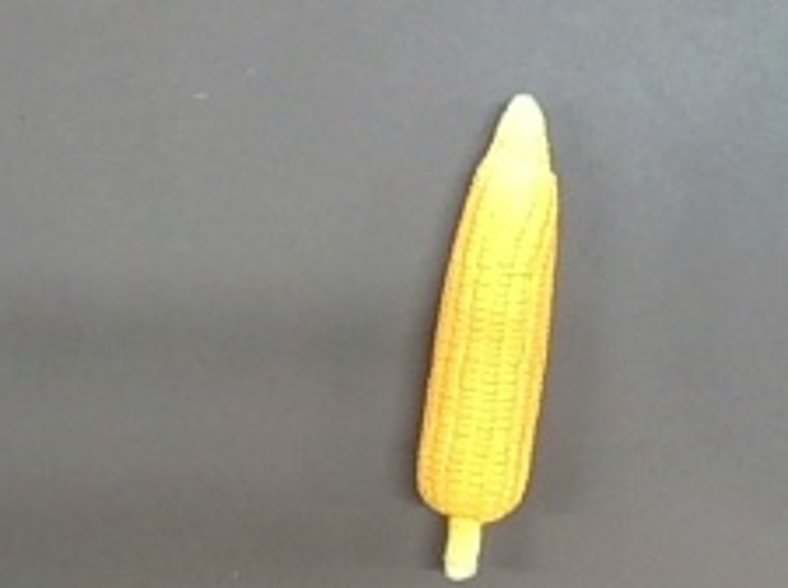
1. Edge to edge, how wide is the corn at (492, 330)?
4.6 centimetres
